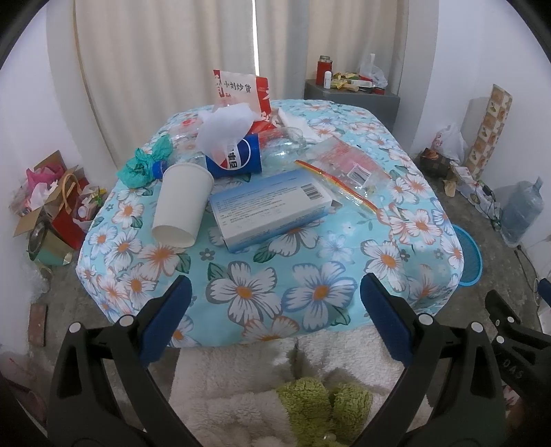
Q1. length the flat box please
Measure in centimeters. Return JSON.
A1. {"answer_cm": 13.5}

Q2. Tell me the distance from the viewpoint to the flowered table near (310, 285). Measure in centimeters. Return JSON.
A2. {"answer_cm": 20.0}

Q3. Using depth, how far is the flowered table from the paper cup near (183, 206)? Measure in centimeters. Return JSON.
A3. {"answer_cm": 15.9}

